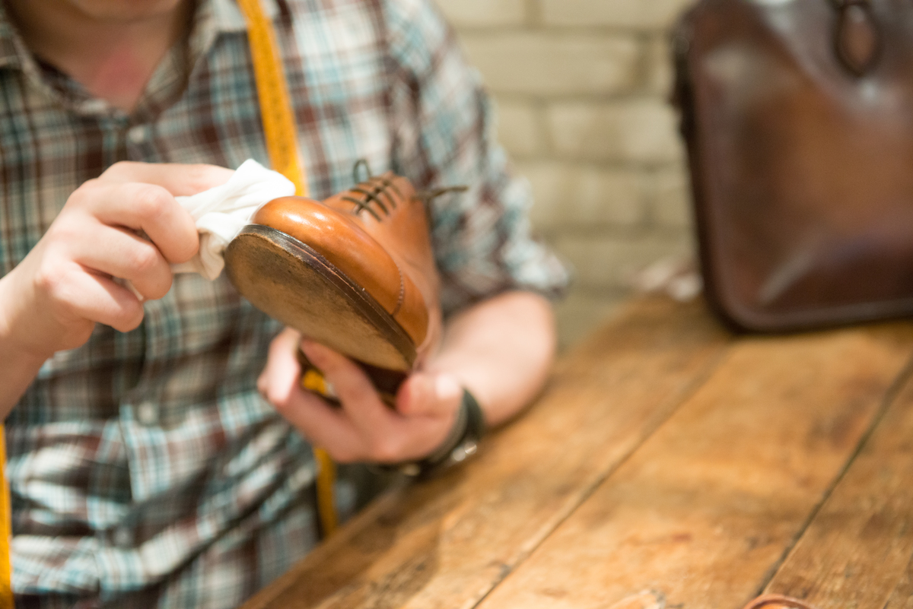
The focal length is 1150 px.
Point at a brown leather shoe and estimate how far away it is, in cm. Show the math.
Position in the image: (346, 271)
Edges: (242, 230), (439, 307)
Size in pixels = √((439 − 242)² + (307 − 230)²) = 212 px
True size ≈ 12.3 cm
Depth = focal length × true size ÷ size in pixels = 1150 × 12.3 ÷ 212 = 66.7 cm
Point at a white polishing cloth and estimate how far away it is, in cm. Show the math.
Position in the image: (229, 214)
Edges: (178, 271), (266, 169)
Size in pixels = √((266 − 178)² + (271 − 169)²) = 135 px
True size ≈ 8.0 cm
Depth = focal length × true size ÷ size in pixels = 1150 × 8.0 ÷ 135 = 68.1 cm
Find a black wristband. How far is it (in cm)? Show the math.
Position in the image: (453, 443)
Edges: (417, 477), (481, 408)
Size in pixels = √((481 − 417)² + (477 − 408)²) = 94 px
True size ≈ 7.1 cm
Depth = focal length × true size ÷ size in pixels = 1150 × 7.1 ÷ 94 = 86.9 cm
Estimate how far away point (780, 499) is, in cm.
78.9
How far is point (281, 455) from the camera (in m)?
0.887
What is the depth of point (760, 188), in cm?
101.3
